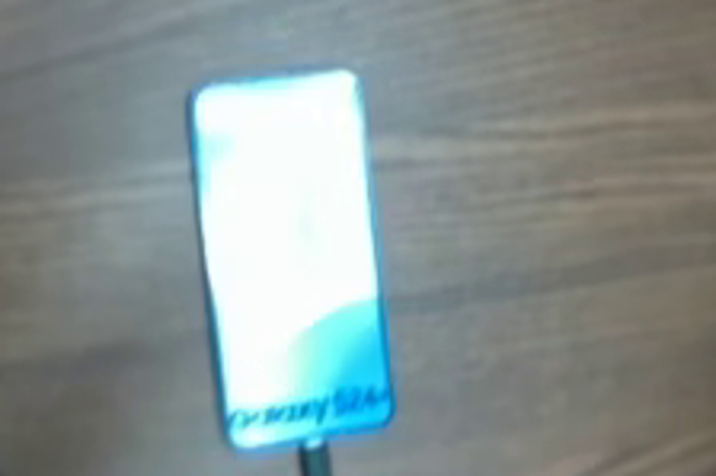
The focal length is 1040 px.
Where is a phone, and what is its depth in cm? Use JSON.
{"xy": [279, 129], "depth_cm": 45.7}
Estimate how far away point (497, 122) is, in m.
0.493
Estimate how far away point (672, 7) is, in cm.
52.4
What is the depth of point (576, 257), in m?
0.498
